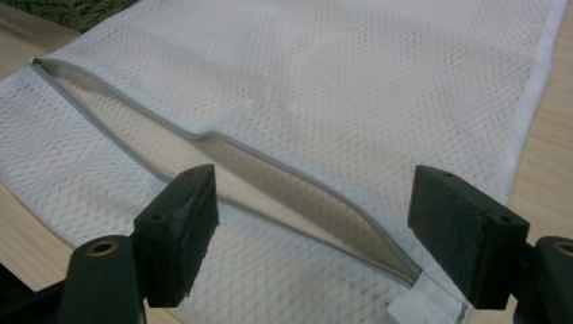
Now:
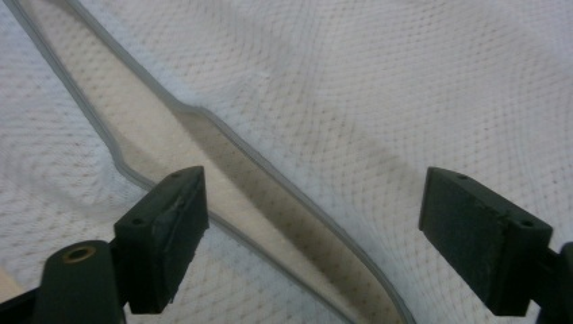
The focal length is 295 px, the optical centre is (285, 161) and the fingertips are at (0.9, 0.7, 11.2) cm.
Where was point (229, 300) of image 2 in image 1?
[255, 255]
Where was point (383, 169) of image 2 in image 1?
[351, 147]
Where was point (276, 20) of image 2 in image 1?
[250, 64]
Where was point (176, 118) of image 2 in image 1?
[193, 146]
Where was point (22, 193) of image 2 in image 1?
[100, 213]
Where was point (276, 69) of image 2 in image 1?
[257, 96]
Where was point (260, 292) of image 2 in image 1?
[277, 246]
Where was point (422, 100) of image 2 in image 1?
[371, 94]
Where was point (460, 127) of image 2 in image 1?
[404, 105]
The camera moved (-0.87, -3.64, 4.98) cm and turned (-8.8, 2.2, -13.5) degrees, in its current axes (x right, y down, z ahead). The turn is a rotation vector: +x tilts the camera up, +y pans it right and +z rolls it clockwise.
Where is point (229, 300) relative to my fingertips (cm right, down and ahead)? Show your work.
In image 1: (255, 255)
Lens distortion: small
Without the rotation = (255, 255) rotated by (8.8, -2.2, 13.5) degrees = (229, 197)
Shift in y = 197 − 300 = -103 px
Pixels from centre = 197 − 161 = 36 px
Depth = (focal length × move down − pixels from centre × move ahead) / shift = (295 × (-3.64) − 36 × 4.98) / (-103) = (-1073.8 − 179.28) / (-103) = -1253.08 / (-103) = 12.2 cm
Right of the camera = (x − centre x) × depth / focal length = (229 − 285) × 12.2 / 295 = -2.3 cm
Down from the camera = (y − centre y) × depth / focal length = (300 − 161) × 12.2 / 295 = 5.7 cm
Offset = (right, down, depth) − fingertips = (-2.3, 5.7, 12.2) − (0.9, 0.7, 11.2) = (-3.2, 5.0, 1.0) cm
Is that point where the fingertips would close? no
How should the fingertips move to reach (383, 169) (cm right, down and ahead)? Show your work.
In image 1: (351, 147)
Lens distortion: small
Without the rotation = (351, 147) rotated by (8.8, -2.2, 13.5) degrees = (347, 116)
Shift in y = 116 − 169 = -53 px
Pixels from centre = 116 − 161 = -45 px
Depth = (focal length × move down − pixels from centre × move ahead) / shift = (295 × (-3.64) − (-45) × 4.98) / (-53) = (-1073.8 − (-224.1)) / (-53) = -849.7 / (-53) = 16.0 cm
Right of the camera = (x − centre x) × depth / focal length = (383 − 285) × 16.0 / 295 = 5.3 cm
Down from the camera = (y − centre y) × depth / focal length = (169 − 161) × 16.0 / 295 = 0.4 cm
Offset = (right, down, depth) − fingertips = (5.3, 0.4, 16.0) − (0.9, 0.7, 11.2) = (4.4, -0.3, 4.8) cm
Is that point where the fingertips would close? no
